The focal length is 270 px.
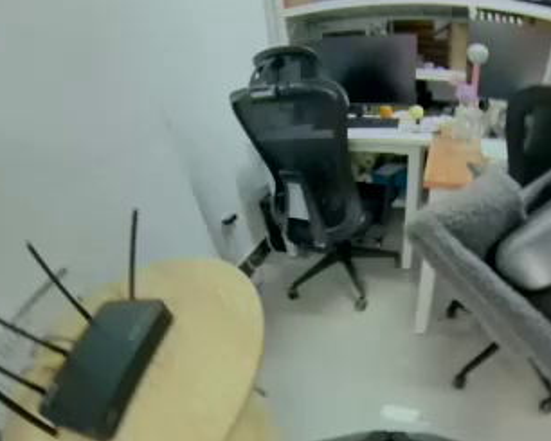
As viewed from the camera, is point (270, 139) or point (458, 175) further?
point (270, 139)

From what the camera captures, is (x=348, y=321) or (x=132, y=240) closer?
(x=132, y=240)

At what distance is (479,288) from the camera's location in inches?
2.72

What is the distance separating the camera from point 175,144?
992 millimetres

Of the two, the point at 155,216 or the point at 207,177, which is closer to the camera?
the point at 155,216

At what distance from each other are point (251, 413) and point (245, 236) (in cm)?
108.5

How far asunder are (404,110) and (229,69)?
0.92 meters

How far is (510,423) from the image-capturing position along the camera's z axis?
21.66 inches

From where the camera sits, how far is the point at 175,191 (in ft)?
3.29

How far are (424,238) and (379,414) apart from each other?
106.0 centimetres

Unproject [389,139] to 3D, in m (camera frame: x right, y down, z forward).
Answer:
(0.455, -0.365, 1.115)

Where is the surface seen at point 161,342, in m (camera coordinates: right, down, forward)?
(-0.205, 0.192, 0.449)

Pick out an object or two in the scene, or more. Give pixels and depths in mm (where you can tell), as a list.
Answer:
- router [107, 368]
- cloth [510, 299]: 62 mm

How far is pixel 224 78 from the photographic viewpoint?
56.27 inches

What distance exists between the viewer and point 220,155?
4.810ft

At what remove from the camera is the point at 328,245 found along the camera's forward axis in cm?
116.9

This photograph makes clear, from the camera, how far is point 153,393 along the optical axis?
14.29 inches

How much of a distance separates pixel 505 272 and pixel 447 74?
5.336 feet
